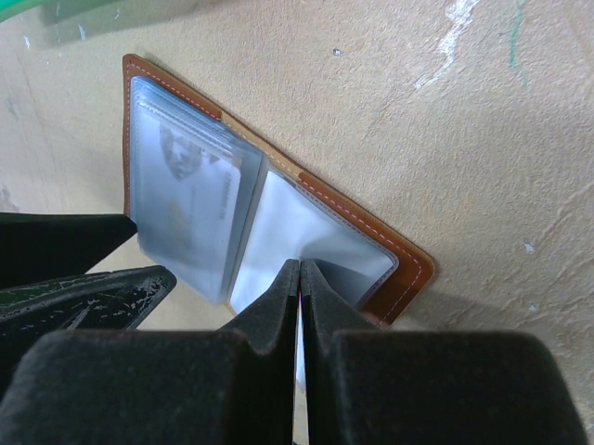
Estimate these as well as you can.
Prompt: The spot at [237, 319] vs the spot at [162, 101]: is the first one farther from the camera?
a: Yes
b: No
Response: b

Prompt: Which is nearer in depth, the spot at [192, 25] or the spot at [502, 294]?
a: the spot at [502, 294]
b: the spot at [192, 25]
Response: a

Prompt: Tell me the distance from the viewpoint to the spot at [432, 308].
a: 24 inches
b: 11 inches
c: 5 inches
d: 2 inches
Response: c

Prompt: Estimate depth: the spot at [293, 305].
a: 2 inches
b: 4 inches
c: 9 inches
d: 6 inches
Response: b

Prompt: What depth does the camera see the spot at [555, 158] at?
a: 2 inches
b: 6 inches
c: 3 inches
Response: c

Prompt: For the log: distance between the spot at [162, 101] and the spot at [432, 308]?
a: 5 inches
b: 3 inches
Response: a

